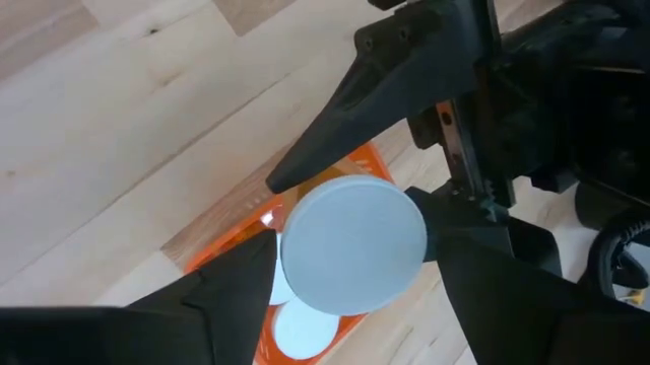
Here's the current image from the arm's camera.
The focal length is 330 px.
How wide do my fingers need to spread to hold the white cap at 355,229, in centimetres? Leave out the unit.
4

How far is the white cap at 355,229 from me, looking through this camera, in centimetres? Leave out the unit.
10

